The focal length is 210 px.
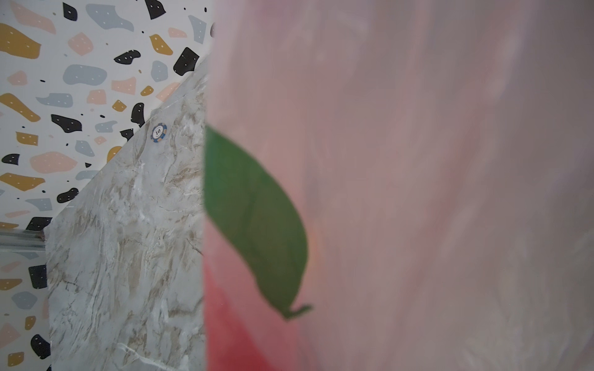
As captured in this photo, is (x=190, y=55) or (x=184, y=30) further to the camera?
(x=190, y=55)

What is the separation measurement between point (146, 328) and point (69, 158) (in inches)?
15.20

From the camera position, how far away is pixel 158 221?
35.0 cm

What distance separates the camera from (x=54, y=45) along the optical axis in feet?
1.083

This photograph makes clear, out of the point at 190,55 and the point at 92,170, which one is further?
the point at 92,170

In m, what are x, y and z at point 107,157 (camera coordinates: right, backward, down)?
(-0.427, -0.477, -0.082)

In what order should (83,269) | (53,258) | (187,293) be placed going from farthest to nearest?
(53,258) → (83,269) → (187,293)

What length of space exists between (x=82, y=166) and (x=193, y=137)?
302 mm

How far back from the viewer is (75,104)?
1.274 ft

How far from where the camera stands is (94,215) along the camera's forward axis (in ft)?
1.376

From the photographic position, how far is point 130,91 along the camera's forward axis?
0.424 meters

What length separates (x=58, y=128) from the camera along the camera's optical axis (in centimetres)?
39.6

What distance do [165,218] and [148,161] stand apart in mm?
132

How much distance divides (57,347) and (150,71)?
1.640ft

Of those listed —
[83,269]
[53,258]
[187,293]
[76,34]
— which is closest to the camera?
[187,293]

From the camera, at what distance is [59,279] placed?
40.5cm

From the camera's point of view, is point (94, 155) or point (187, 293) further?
point (94, 155)

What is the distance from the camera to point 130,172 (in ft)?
1.362

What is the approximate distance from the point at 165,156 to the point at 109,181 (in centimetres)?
15.5

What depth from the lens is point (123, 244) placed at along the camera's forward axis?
366 millimetres

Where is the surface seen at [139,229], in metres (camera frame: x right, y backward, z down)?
(-0.267, -0.361, 0.056)

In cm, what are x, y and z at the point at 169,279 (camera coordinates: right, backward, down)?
(-18.5, -31.0, 11.7)

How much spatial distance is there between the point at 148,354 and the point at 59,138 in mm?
420
